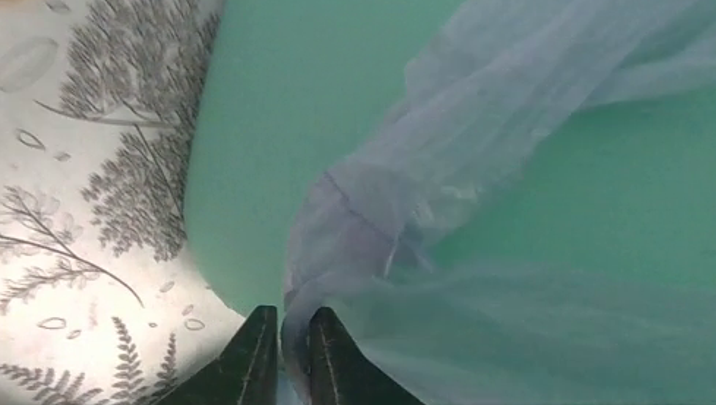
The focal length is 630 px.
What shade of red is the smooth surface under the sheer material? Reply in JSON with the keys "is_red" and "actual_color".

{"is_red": false, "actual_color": "green"}

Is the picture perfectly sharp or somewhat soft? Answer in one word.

Soft

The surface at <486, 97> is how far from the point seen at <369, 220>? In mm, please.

39 mm

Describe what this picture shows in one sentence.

Dark gripper fingers hold a bunched piece of thin, sheer, pale fabric-like material over a smooth green surface, beside a white surface printed with grey plants and leaves.

